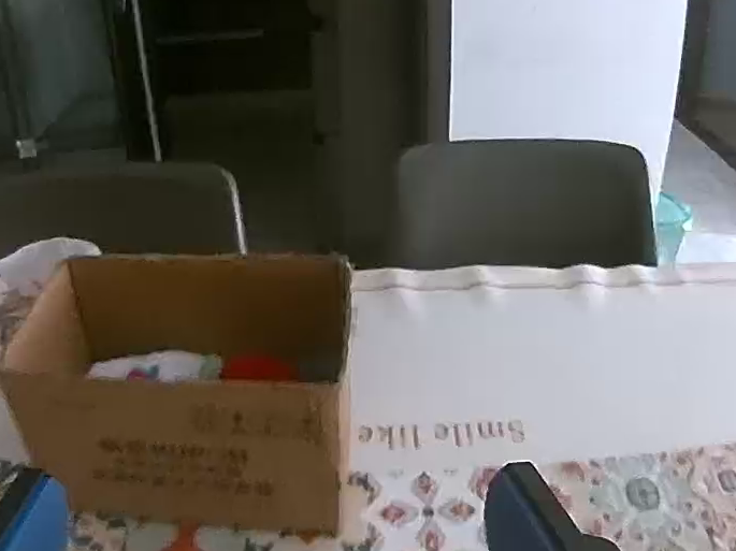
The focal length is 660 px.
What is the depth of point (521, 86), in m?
1.43
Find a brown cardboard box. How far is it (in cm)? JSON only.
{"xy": [183, 451], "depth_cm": 43.6}
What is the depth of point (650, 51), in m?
1.34
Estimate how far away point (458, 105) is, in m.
1.47
